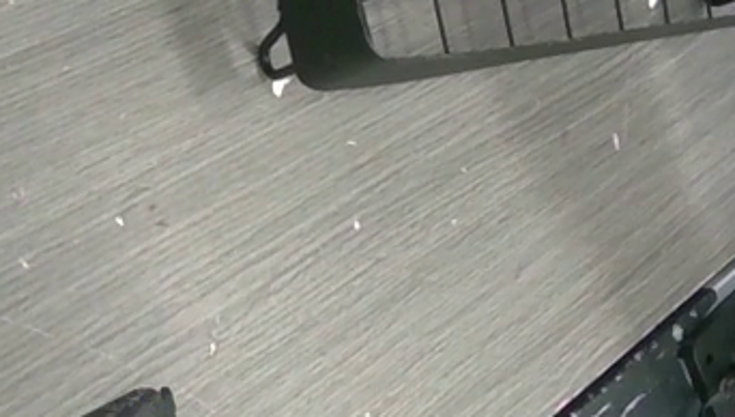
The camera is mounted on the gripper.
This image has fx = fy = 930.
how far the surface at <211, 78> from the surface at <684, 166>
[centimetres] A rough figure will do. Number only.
27

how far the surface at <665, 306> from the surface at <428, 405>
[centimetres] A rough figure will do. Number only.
16

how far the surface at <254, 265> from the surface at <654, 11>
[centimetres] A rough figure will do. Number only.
26

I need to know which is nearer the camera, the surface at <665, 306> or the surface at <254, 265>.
surface at <254, 265>

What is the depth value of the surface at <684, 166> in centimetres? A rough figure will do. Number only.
49

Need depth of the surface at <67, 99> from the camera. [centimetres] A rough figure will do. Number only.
33

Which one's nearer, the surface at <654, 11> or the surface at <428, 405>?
surface at <428, 405>

